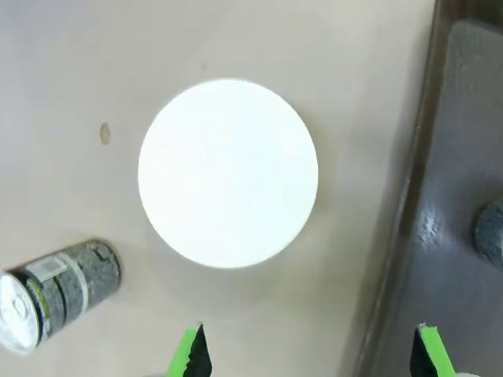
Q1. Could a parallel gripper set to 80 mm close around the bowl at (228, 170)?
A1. Nope

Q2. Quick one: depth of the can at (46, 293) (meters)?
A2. Around 0.190 m

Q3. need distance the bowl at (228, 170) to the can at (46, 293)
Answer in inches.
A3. Around 5.4 in

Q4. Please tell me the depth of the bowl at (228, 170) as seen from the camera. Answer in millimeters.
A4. Around 217 mm

